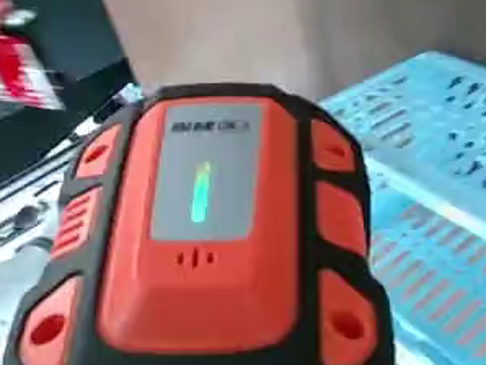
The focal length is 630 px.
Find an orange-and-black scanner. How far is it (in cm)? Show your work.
Position in the image: (199, 352)
Edges: (5, 363), (387, 300)
Size in pixels = sqrt((387 - 5)**2 + (363 - 300)**2) = 387 px
Real size ~ 6.5 cm
Distance from the camera = focal length * real size / size in pixels = 630 * 6.5 / 387 = 10.6 cm
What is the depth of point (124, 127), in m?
0.150
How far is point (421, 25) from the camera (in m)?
0.601
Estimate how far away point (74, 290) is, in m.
0.110
